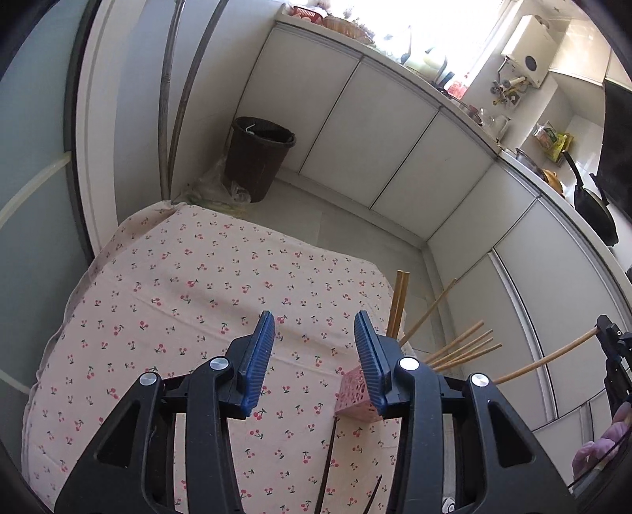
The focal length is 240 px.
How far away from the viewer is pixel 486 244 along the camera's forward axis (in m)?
0.864

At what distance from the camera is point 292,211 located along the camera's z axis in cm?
106.8

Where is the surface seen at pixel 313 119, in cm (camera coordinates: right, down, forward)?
(-0.8, -60.1, 94.2)

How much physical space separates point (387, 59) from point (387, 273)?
37.26 inches

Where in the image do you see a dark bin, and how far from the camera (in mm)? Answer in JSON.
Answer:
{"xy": [258, 156], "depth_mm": 803}

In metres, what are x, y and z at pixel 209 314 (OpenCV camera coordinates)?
(-0.157, 0.082, 0.330)

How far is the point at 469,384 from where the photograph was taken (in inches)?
2.43

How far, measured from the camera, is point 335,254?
545 millimetres

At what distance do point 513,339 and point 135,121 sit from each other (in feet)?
3.981

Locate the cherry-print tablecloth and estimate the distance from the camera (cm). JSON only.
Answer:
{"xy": [205, 284], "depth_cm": 35.3}

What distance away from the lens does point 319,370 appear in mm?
349

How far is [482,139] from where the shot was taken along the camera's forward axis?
863mm

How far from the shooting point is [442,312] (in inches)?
39.93

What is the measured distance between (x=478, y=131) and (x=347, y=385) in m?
1.170

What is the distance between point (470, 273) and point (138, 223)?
3.791ft

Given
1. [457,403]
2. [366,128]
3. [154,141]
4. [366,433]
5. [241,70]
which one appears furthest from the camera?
[366,128]

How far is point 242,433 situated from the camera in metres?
0.237

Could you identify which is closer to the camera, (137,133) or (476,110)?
(137,133)

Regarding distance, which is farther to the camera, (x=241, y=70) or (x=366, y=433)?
(x=241, y=70)

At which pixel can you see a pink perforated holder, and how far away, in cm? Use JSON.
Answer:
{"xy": [354, 393], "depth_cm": 29.3}
